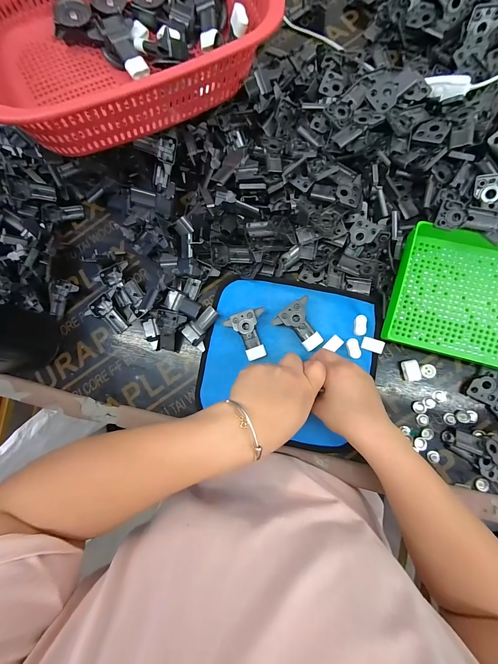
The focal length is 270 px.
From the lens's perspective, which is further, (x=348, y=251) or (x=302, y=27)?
(x=302, y=27)

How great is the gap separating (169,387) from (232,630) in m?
0.269

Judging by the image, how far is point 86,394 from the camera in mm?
403

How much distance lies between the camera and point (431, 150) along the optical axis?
1.032 feet

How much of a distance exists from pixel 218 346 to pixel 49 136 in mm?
296

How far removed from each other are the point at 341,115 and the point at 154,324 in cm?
35.9

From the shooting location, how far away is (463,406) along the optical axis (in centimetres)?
34.0

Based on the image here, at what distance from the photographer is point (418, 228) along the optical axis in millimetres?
327

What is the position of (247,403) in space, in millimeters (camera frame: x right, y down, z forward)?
(-1, 66, 254)

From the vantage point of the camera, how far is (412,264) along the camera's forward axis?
352 mm

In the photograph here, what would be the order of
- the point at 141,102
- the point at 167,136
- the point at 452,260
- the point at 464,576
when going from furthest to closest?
the point at 167,136 > the point at 452,260 > the point at 141,102 > the point at 464,576

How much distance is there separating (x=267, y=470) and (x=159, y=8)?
0.595 meters

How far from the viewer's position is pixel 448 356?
348 mm

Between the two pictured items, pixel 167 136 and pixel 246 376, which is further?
pixel 167 136

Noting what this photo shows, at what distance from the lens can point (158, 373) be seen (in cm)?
39.5

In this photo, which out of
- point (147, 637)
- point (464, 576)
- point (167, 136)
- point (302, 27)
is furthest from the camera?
point (302, 27)

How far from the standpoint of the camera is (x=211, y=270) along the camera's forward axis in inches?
15.19

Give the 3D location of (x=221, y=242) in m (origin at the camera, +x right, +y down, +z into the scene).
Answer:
(-0.037, -0.121, 0.369)

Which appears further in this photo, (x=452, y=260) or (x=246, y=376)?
(x=452, y=260)

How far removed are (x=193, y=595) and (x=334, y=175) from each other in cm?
43.7

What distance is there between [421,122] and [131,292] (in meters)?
0.424

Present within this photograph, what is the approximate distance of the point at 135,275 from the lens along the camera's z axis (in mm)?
418

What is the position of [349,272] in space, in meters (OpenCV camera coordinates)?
(0.134, -0.079, 0.364)
